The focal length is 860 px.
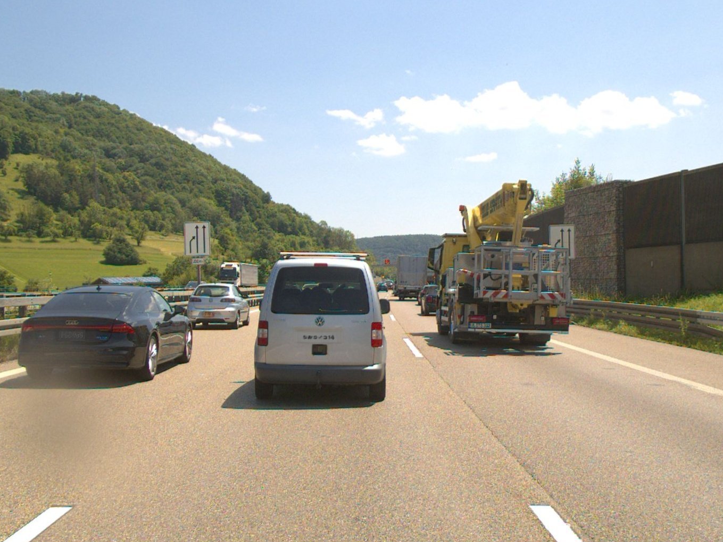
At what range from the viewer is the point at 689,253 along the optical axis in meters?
34.2

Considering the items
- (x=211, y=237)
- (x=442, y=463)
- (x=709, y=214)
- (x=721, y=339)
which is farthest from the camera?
(x=211, y=237)

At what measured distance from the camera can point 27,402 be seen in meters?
11.0

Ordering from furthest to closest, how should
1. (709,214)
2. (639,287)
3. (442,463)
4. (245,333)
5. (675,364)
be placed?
(639,287) → (709,214) → (245,333) → (675,364) → (442,463)

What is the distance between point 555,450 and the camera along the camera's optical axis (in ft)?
26.2

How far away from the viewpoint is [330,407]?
34.7 feet

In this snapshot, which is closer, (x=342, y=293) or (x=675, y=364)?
(x=342, y=293)

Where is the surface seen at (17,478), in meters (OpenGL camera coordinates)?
(-2.70, -1.55, -6.75)

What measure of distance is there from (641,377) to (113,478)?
992 cm

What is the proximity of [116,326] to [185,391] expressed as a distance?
1.32 meters

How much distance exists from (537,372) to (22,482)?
397 inches

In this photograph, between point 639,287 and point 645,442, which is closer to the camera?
point 645,442

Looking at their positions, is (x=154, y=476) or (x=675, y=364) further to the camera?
(x=675, y=364)

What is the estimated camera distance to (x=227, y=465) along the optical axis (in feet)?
23.4

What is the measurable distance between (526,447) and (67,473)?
4.11 meters

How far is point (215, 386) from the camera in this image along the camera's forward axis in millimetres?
12655

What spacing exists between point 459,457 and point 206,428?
286cm

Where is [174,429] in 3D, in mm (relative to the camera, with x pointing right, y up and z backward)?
(-1953, -1577, -8958)

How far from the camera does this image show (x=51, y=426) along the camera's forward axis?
9170mm

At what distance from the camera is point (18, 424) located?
30.3 ft

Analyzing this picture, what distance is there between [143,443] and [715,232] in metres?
29.0

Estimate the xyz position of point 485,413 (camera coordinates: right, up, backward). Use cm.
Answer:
(149, -162, -1023)

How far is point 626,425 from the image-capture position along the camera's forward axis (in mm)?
9375
